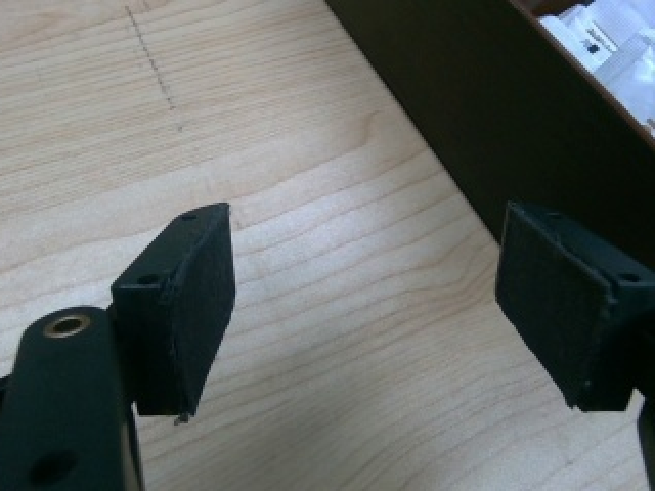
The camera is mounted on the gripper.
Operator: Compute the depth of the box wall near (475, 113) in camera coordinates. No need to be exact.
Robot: Approximately 14 centimetres.
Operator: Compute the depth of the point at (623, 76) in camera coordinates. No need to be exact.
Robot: Approximately 13 centimetres.
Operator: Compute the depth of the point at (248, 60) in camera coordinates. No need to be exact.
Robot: Approximately 18 centimetres.
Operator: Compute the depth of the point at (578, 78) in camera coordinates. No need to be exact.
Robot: Approximately 10 centimetres.
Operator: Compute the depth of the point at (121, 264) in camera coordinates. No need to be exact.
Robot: Approximately 14 centimetres.
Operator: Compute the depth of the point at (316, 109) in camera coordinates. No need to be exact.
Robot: Approximately 17 centimetres.
